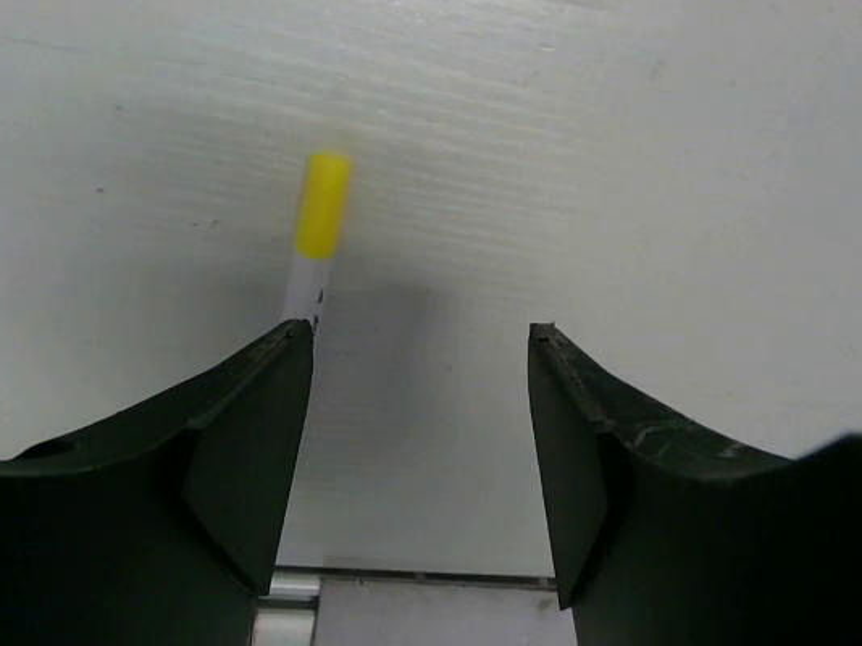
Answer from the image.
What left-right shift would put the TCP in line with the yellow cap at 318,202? 3.2 centimeters left.
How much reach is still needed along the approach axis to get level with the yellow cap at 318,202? About 5.6 centimeters.
